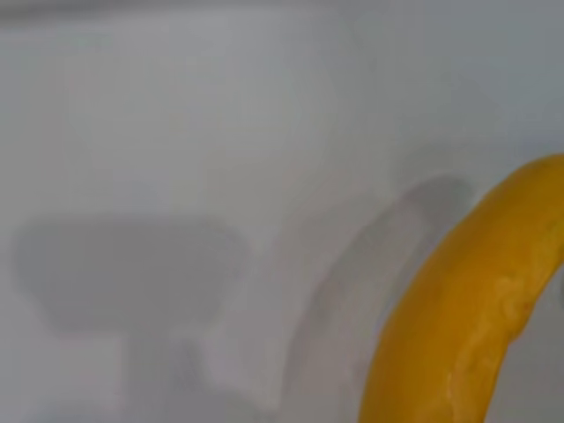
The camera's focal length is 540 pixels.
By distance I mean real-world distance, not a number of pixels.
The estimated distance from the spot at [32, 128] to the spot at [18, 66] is 0.031m.
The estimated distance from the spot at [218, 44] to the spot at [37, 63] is 0.084m.
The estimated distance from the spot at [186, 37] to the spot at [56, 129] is 0.074m.
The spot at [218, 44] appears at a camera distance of 0.255m.
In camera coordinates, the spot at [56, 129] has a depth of 0.248m.
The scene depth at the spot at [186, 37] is 0.255m.
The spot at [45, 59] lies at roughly 0.253m from the camera.
